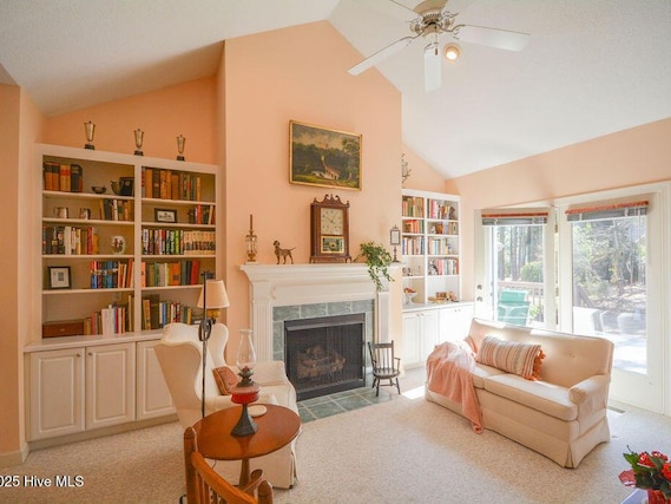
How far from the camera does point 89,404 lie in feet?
10.3

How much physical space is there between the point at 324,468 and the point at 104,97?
4.01 metres

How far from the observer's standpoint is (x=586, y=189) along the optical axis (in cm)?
405

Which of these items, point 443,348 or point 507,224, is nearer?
point 443,348

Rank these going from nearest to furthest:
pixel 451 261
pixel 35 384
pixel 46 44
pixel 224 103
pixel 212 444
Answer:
pixel 212 444, pixel 46 44, pixel 35 384, pixel 224 103, pixel 451 261

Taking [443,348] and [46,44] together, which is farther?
[443,348]

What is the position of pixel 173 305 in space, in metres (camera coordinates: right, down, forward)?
(-1.67, 0.55, 3.71)

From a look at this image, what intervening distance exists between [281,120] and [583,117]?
3.37m

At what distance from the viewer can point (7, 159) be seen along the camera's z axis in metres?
2.82

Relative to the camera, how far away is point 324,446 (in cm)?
295

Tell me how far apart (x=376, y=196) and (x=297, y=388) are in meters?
2.52

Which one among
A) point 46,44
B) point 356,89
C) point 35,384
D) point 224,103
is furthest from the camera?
point 356,89

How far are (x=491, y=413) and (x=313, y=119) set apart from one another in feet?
11.9

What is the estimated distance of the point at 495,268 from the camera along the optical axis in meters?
5.16

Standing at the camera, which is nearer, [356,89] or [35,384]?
[35,384]

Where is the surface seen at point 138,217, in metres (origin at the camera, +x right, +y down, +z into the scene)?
(-1.92, -0.34, 3.50)

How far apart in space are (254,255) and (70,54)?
83.8 inches

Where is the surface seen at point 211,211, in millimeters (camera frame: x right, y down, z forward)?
(-1342, -438, 3869)

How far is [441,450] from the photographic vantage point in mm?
2842

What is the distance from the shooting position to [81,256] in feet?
10.8

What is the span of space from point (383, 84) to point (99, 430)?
488 centimetres

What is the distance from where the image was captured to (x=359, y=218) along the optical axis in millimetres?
4373

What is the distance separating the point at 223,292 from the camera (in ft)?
8.46
